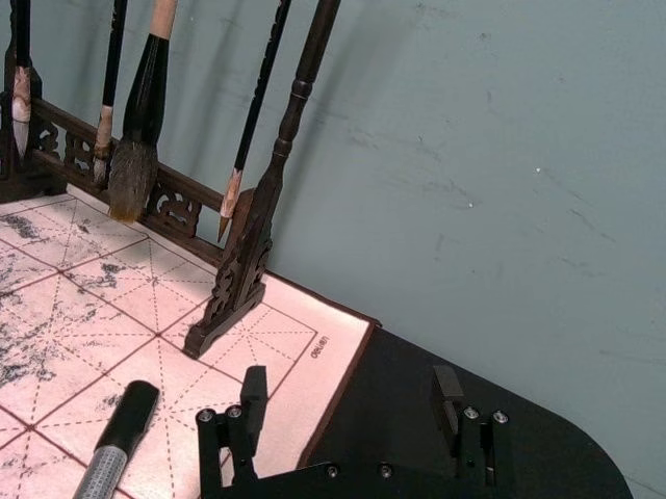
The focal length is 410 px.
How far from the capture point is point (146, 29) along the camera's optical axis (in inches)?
15.92

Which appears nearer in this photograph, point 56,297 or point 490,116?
point 56,297

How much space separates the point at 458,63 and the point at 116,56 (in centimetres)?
26.4

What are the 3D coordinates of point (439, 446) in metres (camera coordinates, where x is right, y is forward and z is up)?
(0.079, 0.305, -0.148)

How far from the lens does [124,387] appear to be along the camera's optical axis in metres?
0.266

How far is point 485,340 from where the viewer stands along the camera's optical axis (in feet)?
1.313

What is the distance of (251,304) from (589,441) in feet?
1.085

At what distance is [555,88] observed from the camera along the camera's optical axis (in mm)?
323

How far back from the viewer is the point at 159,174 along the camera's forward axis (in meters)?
0.320

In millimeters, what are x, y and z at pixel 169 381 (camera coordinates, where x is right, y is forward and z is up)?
(-114, 281, -91)

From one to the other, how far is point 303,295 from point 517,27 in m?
0.301

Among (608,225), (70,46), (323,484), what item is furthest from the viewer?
(70,46)

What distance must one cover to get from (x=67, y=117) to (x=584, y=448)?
1.743ft

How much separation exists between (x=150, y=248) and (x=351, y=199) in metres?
0.204

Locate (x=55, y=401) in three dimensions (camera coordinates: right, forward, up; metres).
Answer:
(-0.167, 0.242, -0.091)

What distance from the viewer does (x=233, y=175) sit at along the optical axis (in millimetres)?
288

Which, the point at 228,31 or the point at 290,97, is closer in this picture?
the point at 290,97

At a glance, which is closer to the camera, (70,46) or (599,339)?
(599,339)

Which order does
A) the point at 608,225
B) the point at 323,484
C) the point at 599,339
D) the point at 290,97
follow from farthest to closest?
the point at 599,339 > the point at 608,225 > the point at 290,97 > the point at 323,484

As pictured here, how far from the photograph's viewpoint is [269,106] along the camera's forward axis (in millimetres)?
395

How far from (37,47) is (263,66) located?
0.358 m

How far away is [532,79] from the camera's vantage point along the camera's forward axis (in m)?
0.325

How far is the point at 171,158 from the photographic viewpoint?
1.430 feet
